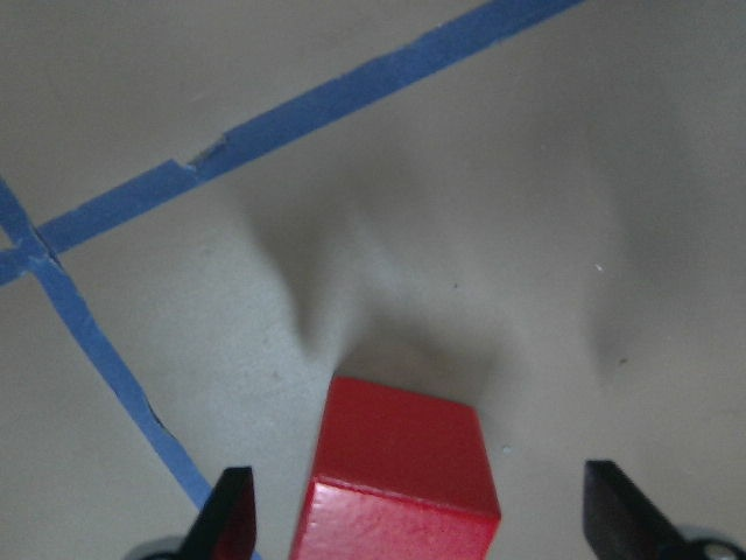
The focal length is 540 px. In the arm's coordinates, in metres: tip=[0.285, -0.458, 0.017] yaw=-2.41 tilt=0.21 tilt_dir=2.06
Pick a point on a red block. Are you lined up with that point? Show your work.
Red block: at (402, 489)
Where the gripper would land: (415, 475)
Gap right in the picture ≈ -0.003 m
Gap up in the picture ≈ 0.011 m (measured in the arm's xy plane; from this camera angle, the point appears below the landing spot)
Picture right, in the arm's axes = (cos(yaw), sin(yaw)) = (cos(-2.41), sin(-2.41)) = (-0.744, -0.668)
Picture up, in the arm's axes = (-sin(yaw), cos(yaw)) = (0.668, -0.744)
Move = gap right * picture right + gap up * picture up = -0.003 * (-0.744, -0.668) + 0.011 * (0.668, -0.744) = (0.010, -0.006) m
Goal = tip + move = (0.285, -0.458) + (0.010, -0.006) = (0.295, -0.464) m
Length of the move = sqrt(0.010^2 + (-0.006)^2) = 0.012 m
Lined up (within 0.02 m)? 0.012 < 0.02, so yes
